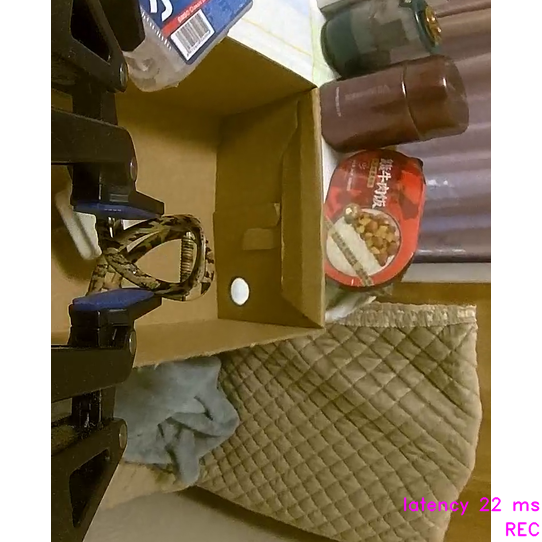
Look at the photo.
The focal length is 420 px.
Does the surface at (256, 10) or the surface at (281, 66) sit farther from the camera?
The surface at (256, 10)

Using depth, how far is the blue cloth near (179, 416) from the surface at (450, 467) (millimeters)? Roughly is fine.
409 mm

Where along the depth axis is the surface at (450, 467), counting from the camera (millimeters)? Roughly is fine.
534 mm

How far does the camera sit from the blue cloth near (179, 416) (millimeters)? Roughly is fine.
618 mm

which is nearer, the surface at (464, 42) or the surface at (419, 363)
The surface at (419, 363)

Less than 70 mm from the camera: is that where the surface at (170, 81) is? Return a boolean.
False

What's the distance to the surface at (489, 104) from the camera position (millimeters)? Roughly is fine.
1254 mm

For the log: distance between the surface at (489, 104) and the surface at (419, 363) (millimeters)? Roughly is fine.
1119 mm

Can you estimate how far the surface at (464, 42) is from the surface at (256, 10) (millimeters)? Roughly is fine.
1113 mm

